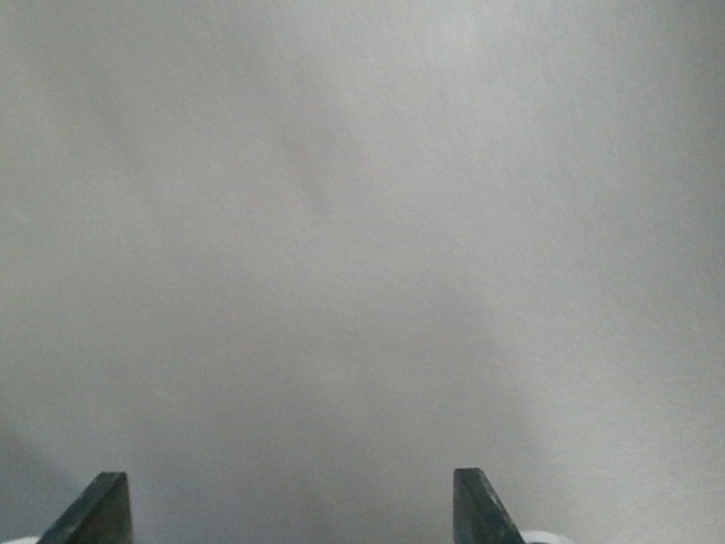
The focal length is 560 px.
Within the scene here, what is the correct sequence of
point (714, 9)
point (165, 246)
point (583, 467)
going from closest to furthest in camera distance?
point (714, 9) → point (583, 467) → point (165, 246)

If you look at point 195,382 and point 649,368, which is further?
point 195,382

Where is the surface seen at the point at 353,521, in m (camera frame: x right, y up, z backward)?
(-0.006, -0.157, -0.341)

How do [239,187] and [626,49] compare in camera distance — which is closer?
[626,49]

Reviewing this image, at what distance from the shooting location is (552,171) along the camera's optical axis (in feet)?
0.97

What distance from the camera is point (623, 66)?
28.6cm

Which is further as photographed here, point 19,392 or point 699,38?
point 19,392

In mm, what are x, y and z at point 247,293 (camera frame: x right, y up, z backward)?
(-70, -13, -334)

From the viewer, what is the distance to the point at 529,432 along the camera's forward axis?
0.32 m

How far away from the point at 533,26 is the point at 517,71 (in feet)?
0.07

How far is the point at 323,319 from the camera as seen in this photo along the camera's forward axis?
0.33m

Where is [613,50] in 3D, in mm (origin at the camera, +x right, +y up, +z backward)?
(123, 109, -285)

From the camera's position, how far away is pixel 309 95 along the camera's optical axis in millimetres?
313

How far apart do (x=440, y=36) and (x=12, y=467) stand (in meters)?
0.41

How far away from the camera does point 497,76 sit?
11.64 inches

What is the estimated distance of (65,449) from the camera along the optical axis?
0.37 meters

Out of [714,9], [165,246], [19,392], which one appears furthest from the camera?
[19,392]

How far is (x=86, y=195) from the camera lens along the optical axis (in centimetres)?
34.4

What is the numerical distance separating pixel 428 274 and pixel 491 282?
34 mm

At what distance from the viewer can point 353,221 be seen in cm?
31.8

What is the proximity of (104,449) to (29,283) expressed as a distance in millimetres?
124

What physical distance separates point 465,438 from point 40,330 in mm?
287

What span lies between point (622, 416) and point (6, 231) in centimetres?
39.7
